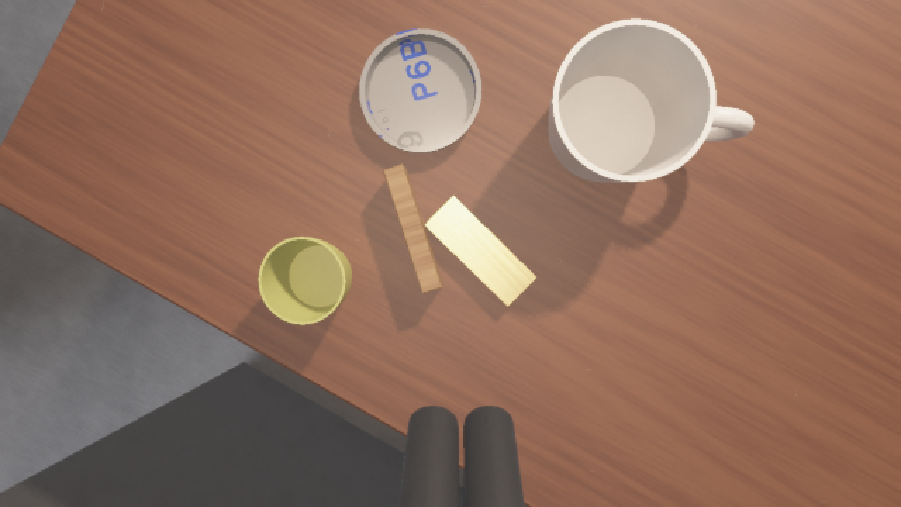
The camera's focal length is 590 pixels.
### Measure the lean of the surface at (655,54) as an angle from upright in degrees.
5°

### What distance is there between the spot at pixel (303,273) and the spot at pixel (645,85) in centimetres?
22 cm

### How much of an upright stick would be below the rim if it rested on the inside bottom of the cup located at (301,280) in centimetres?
3 cm

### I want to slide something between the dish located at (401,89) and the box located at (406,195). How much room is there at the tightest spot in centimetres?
1 cm

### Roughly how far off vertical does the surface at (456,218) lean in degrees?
90°

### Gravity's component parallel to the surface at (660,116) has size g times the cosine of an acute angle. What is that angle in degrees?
7°

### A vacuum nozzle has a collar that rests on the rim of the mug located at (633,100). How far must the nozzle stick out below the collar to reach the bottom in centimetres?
6 cm

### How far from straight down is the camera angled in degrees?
3°

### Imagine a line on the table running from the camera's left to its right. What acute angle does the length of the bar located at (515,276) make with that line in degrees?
44°

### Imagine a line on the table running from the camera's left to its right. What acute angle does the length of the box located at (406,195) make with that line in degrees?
72°

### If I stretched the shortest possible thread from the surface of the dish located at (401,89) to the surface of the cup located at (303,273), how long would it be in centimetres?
7 cm

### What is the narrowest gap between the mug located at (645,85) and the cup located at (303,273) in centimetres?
13 cm

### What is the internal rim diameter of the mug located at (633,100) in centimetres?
7 cm

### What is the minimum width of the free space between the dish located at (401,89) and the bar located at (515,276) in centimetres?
3 cm

